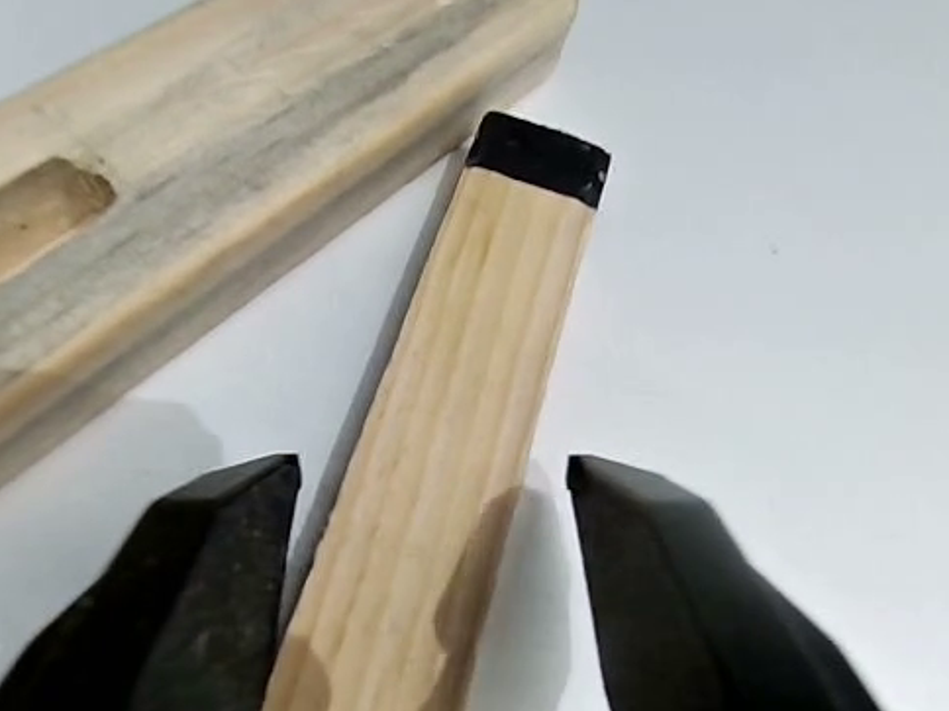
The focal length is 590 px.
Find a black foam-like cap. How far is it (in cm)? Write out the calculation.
Pixel: (512, 147)
Opposite edges: (475, 137), (604, 178)
Size in the image = √((604 - 475)² + (178 - 137)²) = 135 px
Actual size ≈ 2.8 cm
Depth = focal length × actual size / size in the image = 590 × 2.8 / 135 = 12.2 cm
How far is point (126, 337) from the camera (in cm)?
9.8
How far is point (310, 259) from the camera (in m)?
0.127
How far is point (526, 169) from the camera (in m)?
0.124
